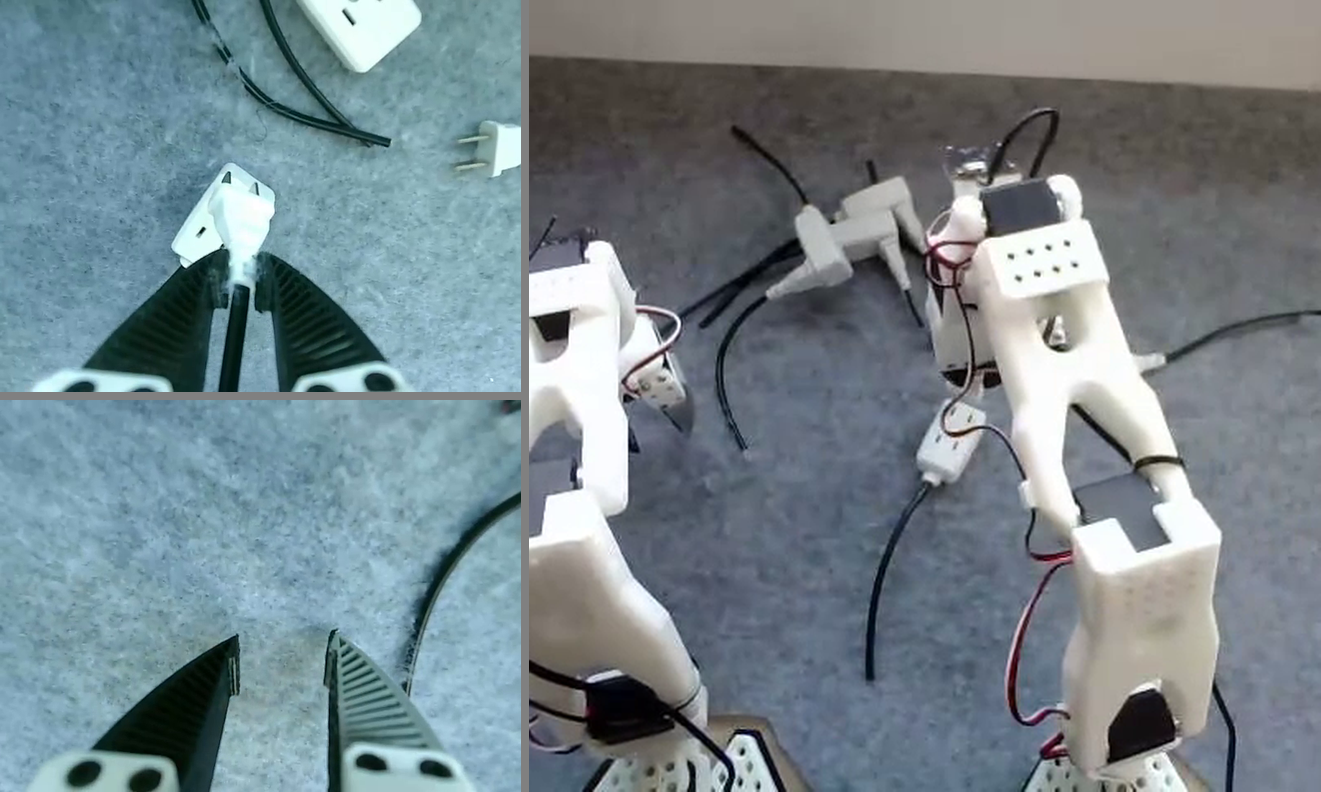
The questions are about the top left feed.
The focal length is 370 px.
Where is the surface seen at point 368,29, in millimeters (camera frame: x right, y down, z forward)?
(35, -59, 130)

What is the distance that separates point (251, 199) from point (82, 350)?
163 millimetres

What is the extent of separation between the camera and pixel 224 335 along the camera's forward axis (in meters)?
0.22

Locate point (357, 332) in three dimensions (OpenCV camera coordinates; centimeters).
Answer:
(2.2, 3.4, 9.3)

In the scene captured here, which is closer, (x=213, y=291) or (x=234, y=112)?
(x=213, y=291)

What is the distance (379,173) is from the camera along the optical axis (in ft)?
0.57

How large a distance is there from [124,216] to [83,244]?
28mm

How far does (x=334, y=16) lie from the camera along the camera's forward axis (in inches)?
5.06

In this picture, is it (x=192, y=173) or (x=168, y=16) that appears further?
(x=192, y=173)

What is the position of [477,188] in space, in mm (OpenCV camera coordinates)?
(100, -4, 178)

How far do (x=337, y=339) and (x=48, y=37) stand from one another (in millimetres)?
156

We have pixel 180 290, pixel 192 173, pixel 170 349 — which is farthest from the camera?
pixel 192 173

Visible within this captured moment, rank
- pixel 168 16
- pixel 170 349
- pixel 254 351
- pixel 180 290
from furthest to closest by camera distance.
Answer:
pixel 254 351 → pixel 168 16 → pixel 180 290 → pixel 170 349

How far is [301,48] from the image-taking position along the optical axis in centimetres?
15.1

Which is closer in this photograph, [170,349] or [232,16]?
[170,349]

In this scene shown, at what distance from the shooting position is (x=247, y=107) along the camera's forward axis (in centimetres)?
16.0

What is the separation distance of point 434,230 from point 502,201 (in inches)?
1.34

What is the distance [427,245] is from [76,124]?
0.585 ft

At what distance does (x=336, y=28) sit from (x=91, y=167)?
0.404ft

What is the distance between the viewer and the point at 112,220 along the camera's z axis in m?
0.18

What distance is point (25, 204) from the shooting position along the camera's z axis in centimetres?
17.9

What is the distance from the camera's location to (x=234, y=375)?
0.11m

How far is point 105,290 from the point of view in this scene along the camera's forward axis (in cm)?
20.2
